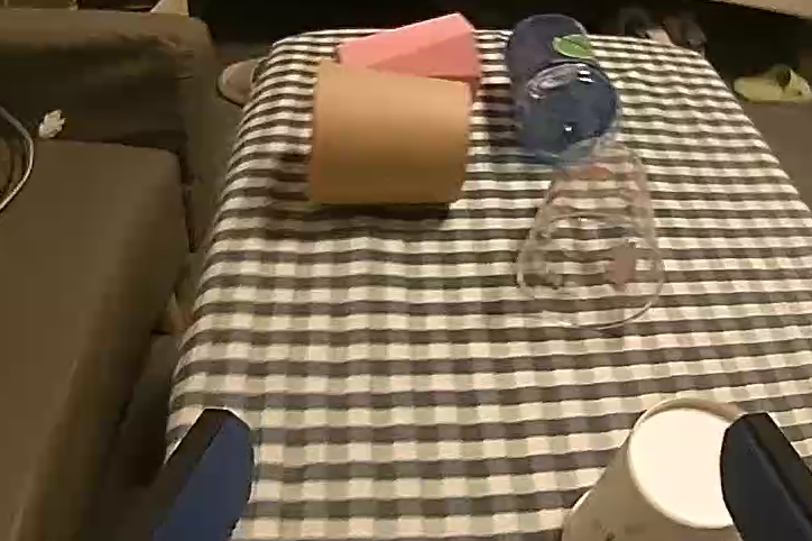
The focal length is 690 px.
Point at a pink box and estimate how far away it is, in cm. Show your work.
Position in the image: (416, 52)
Opposite edges: (356, 37), (475, 49)
Apparent span = √((475 - 356)² + (49 - 37)²) = 120 px
True span ≈ 8.6 cm
Depth = focal length · true span / apparent span = 690 · 8.6 / 120 = 49.5 cm
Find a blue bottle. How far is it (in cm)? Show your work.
Position in the image: (562, 97)
Opposite edges: (511, 95), (612, 80)
Apparent span = √((612 - 511)² + (95 - 80)²) = 102 px
True span ≈ 6.8 cm
Depth = focal length · true span / apparent span = 690 · 6.8 / 102 = 46.0 cm
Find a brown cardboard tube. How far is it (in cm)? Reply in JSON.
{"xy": [388, 147], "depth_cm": 37.2}
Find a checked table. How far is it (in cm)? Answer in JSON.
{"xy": [422, 366], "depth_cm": 33.5}
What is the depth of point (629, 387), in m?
0.34
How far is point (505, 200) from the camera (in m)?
0.44
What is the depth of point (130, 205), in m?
0.72
